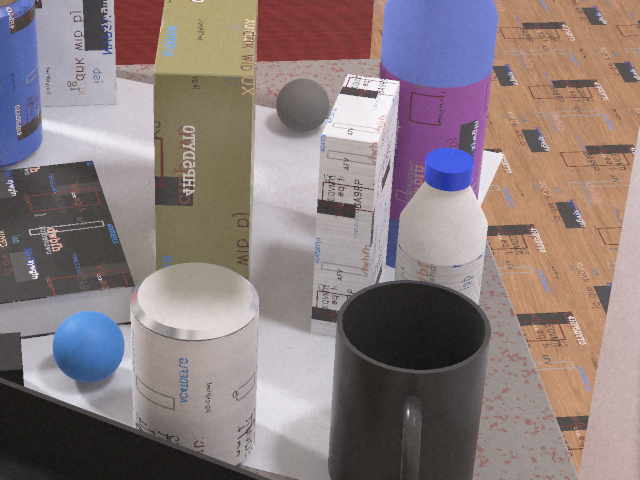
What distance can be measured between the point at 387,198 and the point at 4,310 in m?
0.264

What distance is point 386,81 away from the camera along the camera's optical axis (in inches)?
42.47

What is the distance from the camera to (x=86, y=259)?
1111 mm

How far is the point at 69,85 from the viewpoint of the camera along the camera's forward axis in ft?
4.375

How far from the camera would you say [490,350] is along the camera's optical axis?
110.0 centimetres

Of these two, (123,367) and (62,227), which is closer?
(123,367)

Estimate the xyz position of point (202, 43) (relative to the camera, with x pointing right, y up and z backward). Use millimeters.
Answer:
(-73, 122, -1022)

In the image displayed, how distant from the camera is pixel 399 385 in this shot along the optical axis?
907 mm

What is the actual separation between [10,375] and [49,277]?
0.105 m

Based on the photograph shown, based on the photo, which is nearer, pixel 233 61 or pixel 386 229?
pixel 233 61

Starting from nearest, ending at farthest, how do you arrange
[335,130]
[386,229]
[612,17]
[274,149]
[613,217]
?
[335,130] → [386,229] → [274,149] → [613,217] → [612,17]

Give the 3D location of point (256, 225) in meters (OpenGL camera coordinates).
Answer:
(-0.047, 0.011, -1.211)

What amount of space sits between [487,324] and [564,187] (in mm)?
2086

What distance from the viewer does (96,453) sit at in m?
0.954

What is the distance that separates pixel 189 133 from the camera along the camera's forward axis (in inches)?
39.81

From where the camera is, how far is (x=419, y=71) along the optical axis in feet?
3.549

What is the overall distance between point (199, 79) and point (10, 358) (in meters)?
0.206
